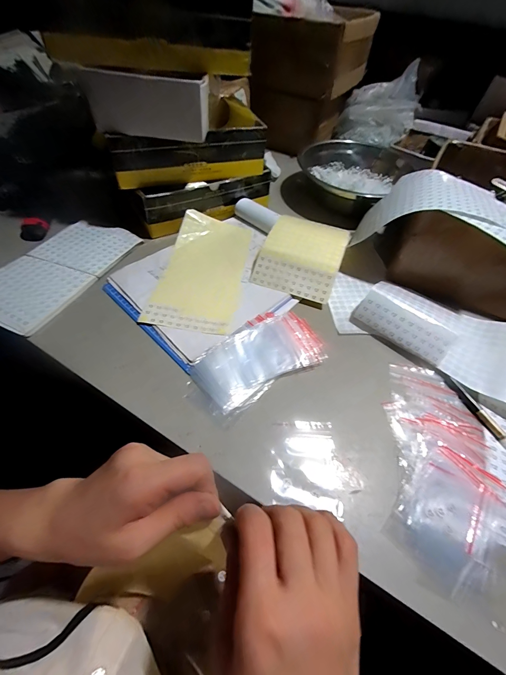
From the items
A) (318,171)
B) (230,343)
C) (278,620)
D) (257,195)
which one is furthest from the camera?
(318,171)

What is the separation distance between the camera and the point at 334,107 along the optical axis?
0.705 meters

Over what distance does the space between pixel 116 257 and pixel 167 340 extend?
188mm

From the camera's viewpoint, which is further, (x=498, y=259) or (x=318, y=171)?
(x=318, y=171)

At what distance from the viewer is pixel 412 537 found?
0.901ft

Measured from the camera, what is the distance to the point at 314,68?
624 mm

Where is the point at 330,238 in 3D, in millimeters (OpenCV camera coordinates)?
(126, -160, 478)

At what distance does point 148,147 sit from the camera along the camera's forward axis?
0.423 metres

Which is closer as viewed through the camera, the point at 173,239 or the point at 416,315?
the point at 416,315

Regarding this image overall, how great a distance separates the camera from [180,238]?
1.629ft

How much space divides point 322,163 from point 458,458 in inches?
24.56

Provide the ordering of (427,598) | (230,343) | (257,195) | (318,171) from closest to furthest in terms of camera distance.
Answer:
(427,598), (230,343), (257,195), (318,171)

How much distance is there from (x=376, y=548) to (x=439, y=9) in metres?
1.086

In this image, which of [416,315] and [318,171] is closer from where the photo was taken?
[416,315]

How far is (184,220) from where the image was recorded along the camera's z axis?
0.503m

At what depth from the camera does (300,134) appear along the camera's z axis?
729mm

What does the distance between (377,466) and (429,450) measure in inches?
2.40

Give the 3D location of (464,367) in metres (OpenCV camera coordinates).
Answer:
(0.277, 0.040, 0.386)

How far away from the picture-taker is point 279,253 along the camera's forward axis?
45.9 cm

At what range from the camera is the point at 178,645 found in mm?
323

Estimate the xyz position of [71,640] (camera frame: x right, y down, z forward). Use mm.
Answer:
(-159, 265, 257)

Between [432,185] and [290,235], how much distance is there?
0.215m

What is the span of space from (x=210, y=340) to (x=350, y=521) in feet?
0.820
